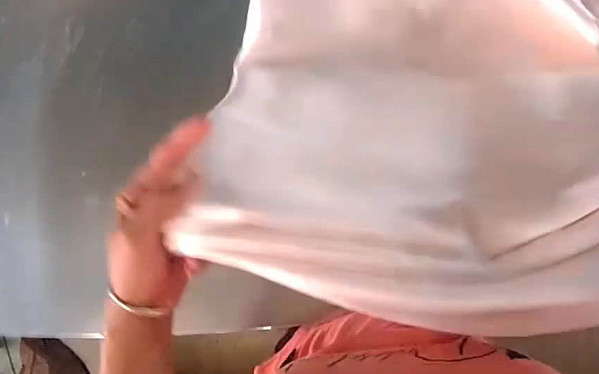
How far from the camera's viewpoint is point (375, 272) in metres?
0.263

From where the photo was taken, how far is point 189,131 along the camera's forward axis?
27.9 centimetres

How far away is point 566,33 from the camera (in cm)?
43.8

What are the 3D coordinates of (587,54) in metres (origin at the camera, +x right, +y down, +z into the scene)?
(0.350, -0.167, 0.424)

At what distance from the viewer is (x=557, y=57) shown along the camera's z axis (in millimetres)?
435

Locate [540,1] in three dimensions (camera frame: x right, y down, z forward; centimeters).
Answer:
(30.6, -24.5, 45.6)

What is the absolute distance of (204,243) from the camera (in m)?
0.259

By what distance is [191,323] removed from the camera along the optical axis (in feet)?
3.851

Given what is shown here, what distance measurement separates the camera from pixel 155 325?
1.001 ft

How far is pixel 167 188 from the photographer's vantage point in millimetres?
270

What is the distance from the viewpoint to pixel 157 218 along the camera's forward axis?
0.874 ft

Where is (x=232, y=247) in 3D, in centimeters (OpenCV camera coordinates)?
(-4.1, 3.7, 26.1)
